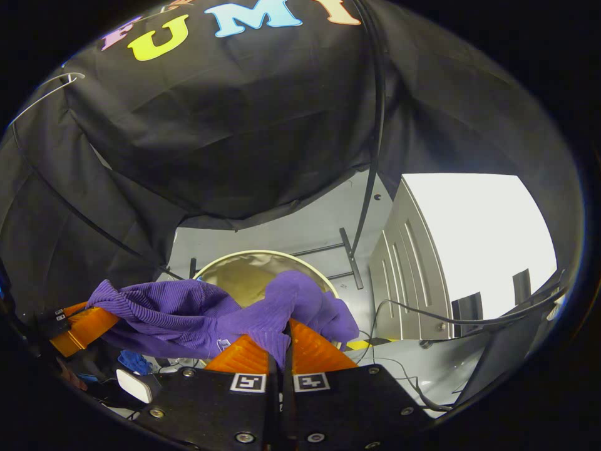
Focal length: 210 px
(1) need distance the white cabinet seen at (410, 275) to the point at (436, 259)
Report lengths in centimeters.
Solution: approximately 11.9 centimeters
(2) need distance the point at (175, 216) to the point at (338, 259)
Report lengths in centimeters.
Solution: approximately 88.8 centimeters
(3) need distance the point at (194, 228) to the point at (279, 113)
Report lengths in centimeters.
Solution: approximately 76.2 centimeters
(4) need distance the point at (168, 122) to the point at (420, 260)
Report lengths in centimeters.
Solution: approximately 92.3 centimeters
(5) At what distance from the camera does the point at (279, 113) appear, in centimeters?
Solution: approximately 65.5 centimeters
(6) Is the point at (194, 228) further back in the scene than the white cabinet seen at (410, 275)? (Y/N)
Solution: Y
